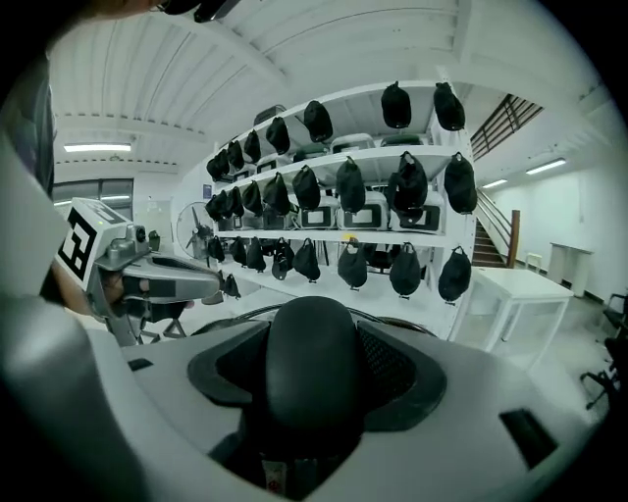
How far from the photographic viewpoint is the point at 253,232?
1.080 meters

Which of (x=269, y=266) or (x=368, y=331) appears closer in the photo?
(x=368, y=331)

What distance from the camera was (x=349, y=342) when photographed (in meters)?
0.094

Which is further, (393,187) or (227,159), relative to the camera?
(227,159)

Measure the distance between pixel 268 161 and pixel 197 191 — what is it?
363.5 cm

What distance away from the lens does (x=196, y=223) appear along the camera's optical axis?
1700 mm

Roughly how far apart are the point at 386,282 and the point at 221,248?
153.7cm

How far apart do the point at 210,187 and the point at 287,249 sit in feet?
14.931

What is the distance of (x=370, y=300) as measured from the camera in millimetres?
836

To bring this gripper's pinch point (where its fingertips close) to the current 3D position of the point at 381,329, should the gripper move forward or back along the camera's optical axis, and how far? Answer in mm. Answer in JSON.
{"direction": "back", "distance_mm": 22}

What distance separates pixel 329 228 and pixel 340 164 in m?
0.428

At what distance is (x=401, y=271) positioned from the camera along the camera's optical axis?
59.1 cm

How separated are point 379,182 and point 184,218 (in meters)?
2.665

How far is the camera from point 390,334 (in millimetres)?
76

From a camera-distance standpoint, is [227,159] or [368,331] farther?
[227,159]

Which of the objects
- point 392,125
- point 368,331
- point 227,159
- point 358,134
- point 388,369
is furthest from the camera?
point 227,159

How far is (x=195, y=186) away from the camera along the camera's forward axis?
3224mm

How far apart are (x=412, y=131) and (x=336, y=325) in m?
1.515

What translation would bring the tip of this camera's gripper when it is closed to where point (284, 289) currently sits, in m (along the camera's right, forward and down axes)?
(-0.191, 0.933, 0.231)

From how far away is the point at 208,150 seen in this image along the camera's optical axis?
7.943 ft

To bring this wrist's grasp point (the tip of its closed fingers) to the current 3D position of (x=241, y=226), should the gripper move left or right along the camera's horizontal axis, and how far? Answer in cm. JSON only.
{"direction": "left", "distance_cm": 66.0}

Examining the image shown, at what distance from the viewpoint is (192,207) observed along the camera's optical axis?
166.7 centimetres

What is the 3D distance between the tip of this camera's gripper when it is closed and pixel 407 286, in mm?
665

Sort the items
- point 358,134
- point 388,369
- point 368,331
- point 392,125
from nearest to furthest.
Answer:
point 388,369
point 368,331
point 392,125
point 358,134

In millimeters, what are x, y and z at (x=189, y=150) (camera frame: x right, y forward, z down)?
(-2552, 2219, -2105)

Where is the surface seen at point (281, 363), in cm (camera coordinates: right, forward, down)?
(-1.9, 7.8, 7.1)

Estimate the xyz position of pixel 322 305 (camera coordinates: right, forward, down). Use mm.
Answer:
(9, 114, 44)
